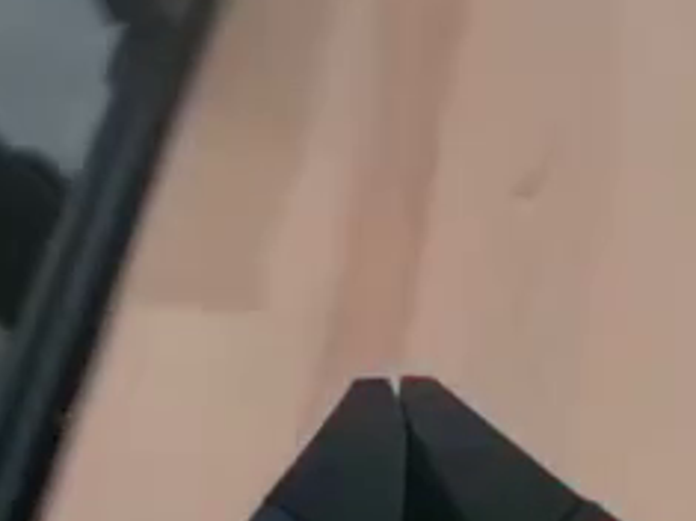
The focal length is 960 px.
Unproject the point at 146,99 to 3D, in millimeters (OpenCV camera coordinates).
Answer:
(-72, -58, 344)

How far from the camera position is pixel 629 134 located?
31.8cm

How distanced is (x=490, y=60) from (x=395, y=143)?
0.157 ft

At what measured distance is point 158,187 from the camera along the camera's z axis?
1.096 ft

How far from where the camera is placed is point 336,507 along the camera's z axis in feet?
0.240

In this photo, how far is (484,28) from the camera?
1.152 feet

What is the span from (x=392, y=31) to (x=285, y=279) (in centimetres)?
10.9

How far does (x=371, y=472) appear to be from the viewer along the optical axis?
0.080 meters

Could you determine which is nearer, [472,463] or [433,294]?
[472,463]

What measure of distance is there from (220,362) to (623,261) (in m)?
0.125

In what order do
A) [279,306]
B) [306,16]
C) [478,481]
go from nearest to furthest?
[478,481], [279,306], [306,16]

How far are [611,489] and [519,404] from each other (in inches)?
1.32

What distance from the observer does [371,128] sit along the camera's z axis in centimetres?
33.4

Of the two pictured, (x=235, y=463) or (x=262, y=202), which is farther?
(x=262, y=202)

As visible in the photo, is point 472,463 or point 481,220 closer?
point 472,463

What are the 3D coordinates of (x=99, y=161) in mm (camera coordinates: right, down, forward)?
(-88, -35, 336)

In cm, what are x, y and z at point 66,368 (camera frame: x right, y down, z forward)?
(-8.8, 3.4, 29.8)

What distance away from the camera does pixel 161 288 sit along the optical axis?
31.1 centimetres

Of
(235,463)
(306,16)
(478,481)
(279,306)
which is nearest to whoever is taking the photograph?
(478,481)

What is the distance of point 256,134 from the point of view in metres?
0.340

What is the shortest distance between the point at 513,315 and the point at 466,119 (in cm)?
7.6

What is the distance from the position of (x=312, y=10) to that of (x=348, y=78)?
3.9 centimetres

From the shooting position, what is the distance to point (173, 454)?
280mm
